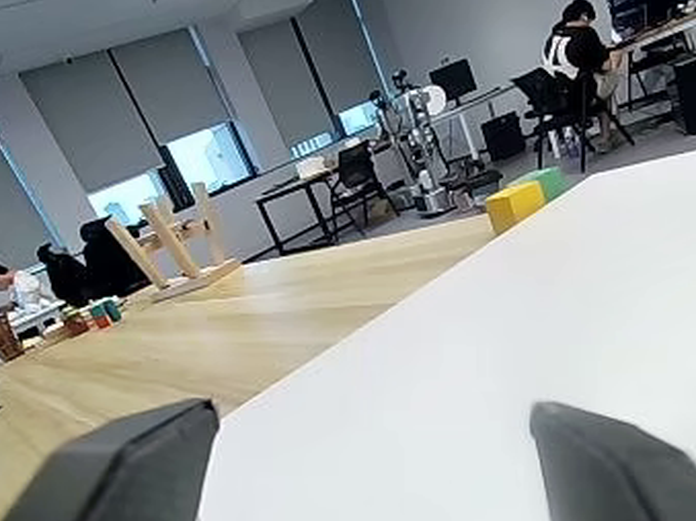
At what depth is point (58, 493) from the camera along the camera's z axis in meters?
0.064

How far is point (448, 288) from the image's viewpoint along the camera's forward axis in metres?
0.550

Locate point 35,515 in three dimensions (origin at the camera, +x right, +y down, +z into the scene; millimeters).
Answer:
(-32, 26, 61)

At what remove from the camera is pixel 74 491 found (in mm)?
64

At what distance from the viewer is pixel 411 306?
535 millimetres

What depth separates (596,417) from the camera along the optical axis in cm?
8.0

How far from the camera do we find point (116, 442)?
0.235 ft

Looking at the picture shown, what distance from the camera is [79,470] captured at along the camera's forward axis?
67 mm

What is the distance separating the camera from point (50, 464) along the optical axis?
69 mm

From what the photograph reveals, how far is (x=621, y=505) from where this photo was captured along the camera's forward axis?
0.065 metres
